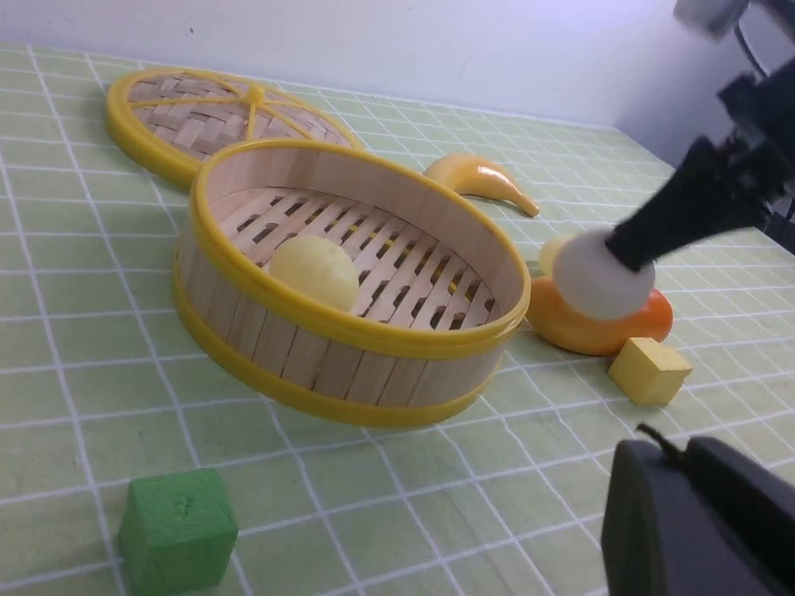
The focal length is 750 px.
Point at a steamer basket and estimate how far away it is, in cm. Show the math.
Pixel: (386, 365)
Edge pixels: (184, 228), (505, 342)
Apparent size = √((505 - 184)² + (342 - 228)²) = 341 px
Physical size ≈ 19.2 cm
Distance = focal length × physical size / apparent size = 750 × 19.2 / 341 = 42.2 cm
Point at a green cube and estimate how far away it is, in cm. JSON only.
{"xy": [180, 526], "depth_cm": 28.5}
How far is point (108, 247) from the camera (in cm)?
45.9
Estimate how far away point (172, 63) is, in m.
0.728
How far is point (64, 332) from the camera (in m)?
0.389
